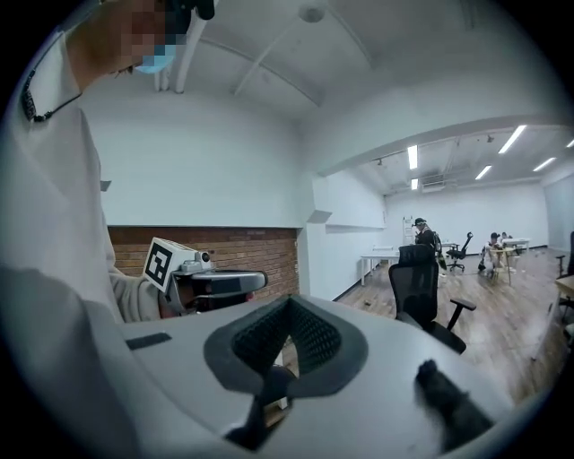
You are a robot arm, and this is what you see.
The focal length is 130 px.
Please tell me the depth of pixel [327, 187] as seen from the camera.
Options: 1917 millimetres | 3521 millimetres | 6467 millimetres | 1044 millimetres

1917 millimetres

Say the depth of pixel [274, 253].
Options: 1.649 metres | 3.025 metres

1.649 metres

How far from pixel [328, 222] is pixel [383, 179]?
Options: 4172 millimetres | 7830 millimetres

4172 millimetres

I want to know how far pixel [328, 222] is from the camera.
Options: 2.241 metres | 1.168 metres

2.241 metres

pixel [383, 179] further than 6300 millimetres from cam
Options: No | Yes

No

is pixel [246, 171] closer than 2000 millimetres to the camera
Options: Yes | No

Yes

